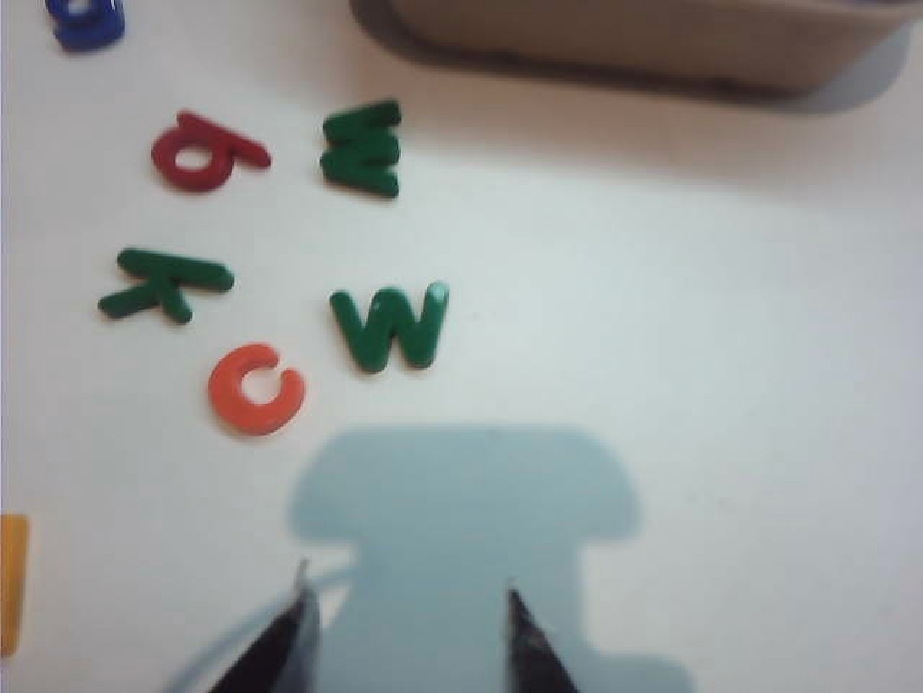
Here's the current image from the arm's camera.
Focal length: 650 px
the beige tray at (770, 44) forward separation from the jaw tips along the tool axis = 13.7 cm.
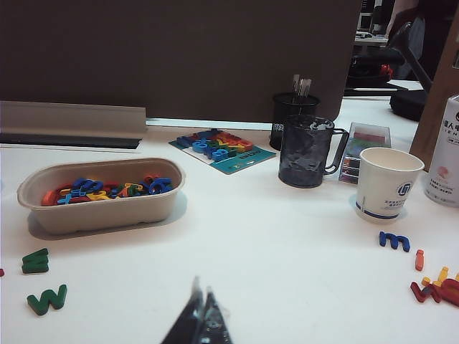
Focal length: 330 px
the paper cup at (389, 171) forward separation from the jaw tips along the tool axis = 27.5 cm.
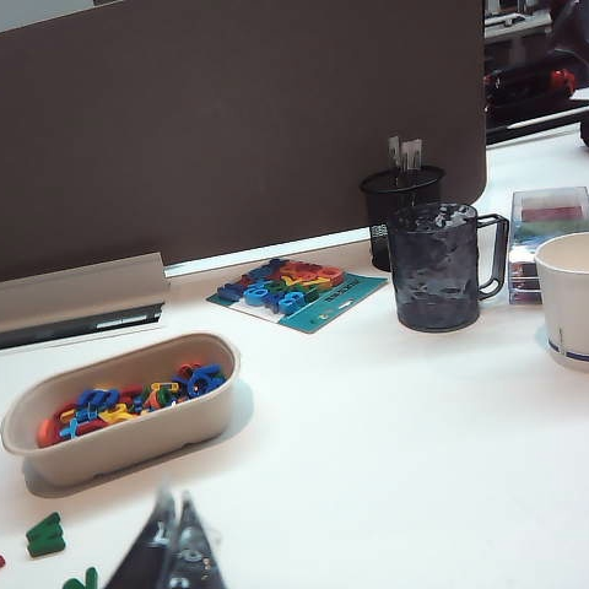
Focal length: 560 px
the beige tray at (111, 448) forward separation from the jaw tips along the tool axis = 22.2 cm.
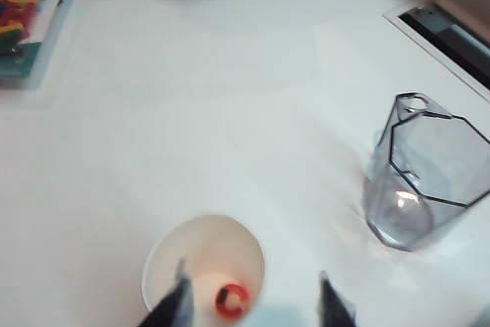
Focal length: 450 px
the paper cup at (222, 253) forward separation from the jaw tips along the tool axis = 15.8 cm.
